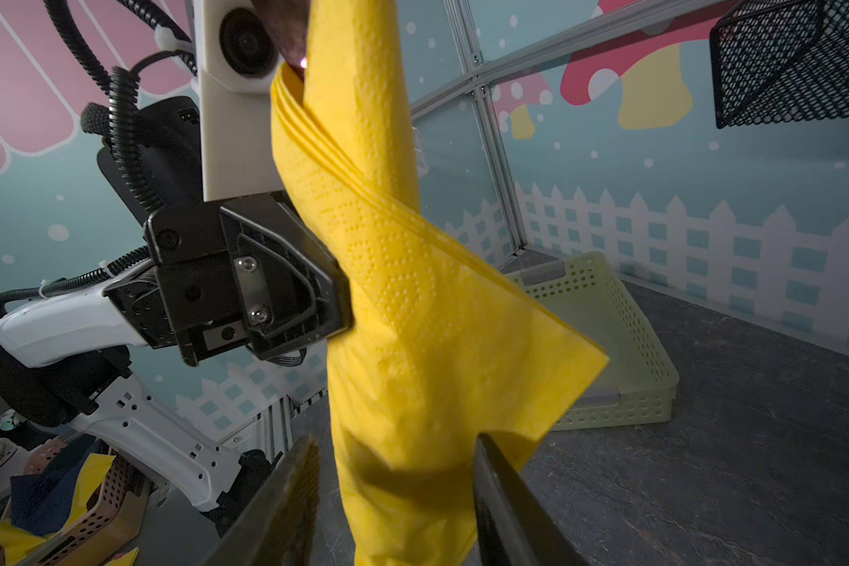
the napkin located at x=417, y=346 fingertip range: 4.0 cm
